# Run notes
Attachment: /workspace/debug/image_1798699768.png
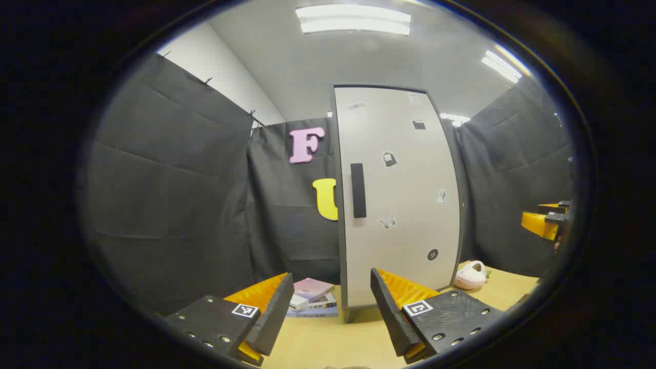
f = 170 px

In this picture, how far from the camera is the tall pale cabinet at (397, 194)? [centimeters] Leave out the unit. 40.3
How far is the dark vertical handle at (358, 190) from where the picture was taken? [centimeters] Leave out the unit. 39.7
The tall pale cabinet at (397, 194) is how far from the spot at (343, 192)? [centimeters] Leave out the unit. 14.4
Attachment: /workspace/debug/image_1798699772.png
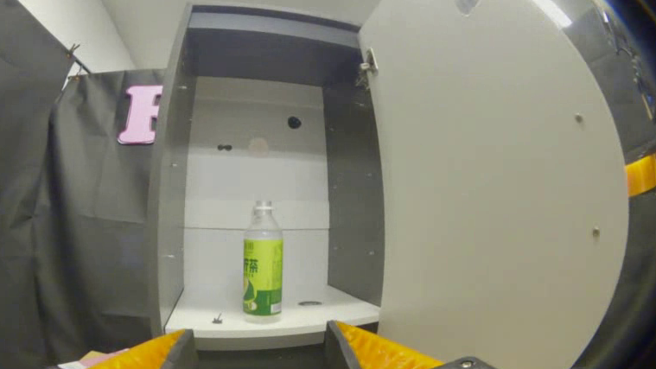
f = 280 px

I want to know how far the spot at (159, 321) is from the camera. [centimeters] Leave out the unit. 27.8
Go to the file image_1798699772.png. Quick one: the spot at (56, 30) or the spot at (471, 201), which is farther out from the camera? spot at (56, 30)
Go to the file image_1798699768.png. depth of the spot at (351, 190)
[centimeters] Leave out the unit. 41.3
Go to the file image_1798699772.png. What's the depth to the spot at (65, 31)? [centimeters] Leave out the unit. 97.9
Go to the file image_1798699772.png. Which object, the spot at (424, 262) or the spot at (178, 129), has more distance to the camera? spot at (178, 129)
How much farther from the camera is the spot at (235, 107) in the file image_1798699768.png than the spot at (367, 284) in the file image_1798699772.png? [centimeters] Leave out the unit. 55.2
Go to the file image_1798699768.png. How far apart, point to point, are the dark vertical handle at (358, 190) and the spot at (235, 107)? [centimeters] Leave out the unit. 131.2
